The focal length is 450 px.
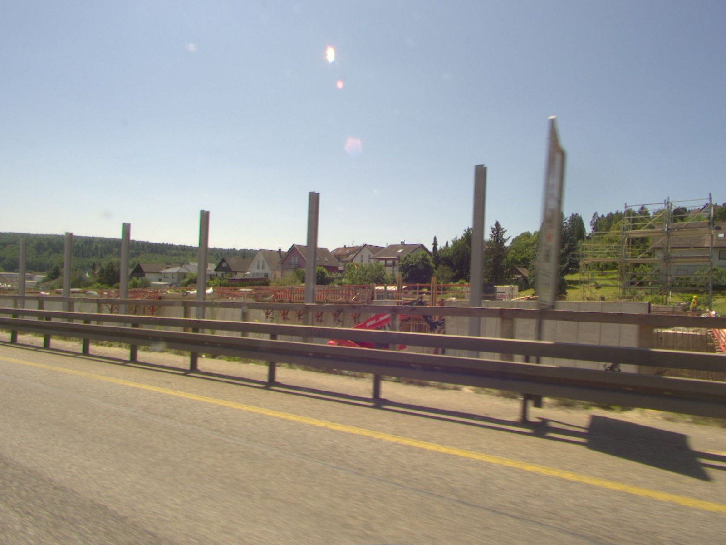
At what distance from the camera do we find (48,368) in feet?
27.9

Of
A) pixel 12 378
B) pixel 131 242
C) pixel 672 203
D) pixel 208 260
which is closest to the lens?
pixel 12 378

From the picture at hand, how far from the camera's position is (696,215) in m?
30.3

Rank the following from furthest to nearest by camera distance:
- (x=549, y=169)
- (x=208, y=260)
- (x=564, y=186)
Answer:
1. (x=208, y=260)
2. (x=564, y=186)
3. (x=549, y=169)

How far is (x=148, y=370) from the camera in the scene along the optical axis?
8.12 metres

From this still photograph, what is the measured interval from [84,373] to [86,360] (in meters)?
1.74

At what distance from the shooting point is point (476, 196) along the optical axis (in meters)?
10.1

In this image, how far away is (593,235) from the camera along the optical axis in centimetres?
3644

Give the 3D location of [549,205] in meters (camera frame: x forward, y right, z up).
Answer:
(4.66, 1.99, 0.68)

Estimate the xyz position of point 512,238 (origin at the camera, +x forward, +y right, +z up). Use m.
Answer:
(57.15, 19.40, 4.30)

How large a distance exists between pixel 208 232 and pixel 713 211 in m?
32.8

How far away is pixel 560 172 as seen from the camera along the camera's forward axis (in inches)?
222

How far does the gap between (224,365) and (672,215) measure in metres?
36.7

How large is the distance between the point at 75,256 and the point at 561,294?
2303 cm

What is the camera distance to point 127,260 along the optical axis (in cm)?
1874

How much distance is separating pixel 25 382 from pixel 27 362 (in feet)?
8.11

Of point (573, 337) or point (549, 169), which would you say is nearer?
point (549, 169)

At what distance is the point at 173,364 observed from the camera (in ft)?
28.9

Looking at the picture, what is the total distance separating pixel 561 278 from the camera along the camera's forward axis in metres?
5.63

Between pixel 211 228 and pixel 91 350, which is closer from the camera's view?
pixel 91 350

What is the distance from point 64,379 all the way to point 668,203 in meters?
36.8

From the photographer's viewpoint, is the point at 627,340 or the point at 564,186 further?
the point at 627,340

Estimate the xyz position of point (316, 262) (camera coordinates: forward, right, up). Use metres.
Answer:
(12.99, -1.33, 0.28)
